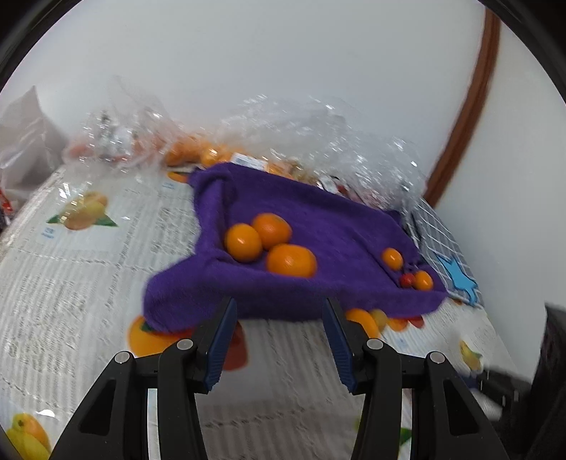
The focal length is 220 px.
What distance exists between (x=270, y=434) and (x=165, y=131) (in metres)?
0.366

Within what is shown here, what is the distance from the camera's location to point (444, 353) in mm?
197

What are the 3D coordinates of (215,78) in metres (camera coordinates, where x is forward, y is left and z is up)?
(0.343, 0.129, 0.299)

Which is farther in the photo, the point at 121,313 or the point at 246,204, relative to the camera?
the point at 246,204

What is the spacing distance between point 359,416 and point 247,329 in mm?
114

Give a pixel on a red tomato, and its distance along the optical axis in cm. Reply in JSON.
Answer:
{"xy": [405, 281], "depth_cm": 25.9}

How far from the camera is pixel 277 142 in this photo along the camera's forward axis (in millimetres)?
402

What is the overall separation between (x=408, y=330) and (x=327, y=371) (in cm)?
13.8

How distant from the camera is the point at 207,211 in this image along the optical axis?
0.200m

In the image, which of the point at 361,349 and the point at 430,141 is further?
the point at 430,141

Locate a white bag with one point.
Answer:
(22, 141)

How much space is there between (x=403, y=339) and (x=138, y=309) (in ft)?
0.858

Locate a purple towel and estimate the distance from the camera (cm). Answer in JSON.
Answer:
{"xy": [319, 227], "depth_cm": 31.8}

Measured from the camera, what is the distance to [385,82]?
427mm

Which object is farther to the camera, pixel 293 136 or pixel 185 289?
pixel 293 136

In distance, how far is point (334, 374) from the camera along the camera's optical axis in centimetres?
14.3

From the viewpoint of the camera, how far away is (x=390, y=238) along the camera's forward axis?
37.9 centimetres

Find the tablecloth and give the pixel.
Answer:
[68, 266]

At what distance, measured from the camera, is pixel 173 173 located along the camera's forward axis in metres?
0.288

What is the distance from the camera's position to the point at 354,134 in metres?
0.426

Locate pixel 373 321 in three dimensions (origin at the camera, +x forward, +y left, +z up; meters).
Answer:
(0.169, -0.080, -0.079)
